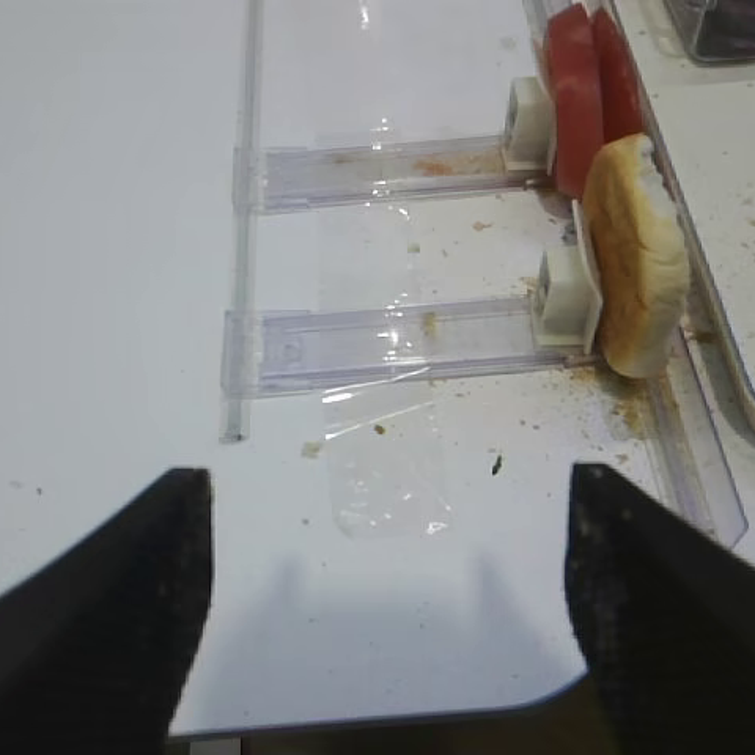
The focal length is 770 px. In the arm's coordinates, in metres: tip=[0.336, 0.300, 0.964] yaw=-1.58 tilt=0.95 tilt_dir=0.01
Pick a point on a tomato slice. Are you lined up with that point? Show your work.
Tomato slice: at (573, 63)
Going straight down, the gripper lands at: (398, 690)
Offset right in the picture ≈ 0.078 m
Offset up in the picture ≈ 0.229 m
Picture right, in the arm's axes = (cos(yaw), sin(yaw)) = (cos(-1.58), sin(-1.58)) = (-0.009, -1.000)
Picture up, in the arm's axes = (-sin(yaw), cos(yaw)) = (1.000, -0.009)
Move = offset right × picture right + offset up × picture up = 0.078 × (-0.009, -1.000) + 0.229 × (1.000, -0.009) = (0.228, -0.080) m
New position = tip + move = (0.336, 0.300) + (0.228, -0.080) = (0.564, 0.220) m
Distance to move = √(0.228² + (-0.080)²) = 0.242 m
Lined up (within 0.02 m)? 0.242 ≥ 0.02, so no
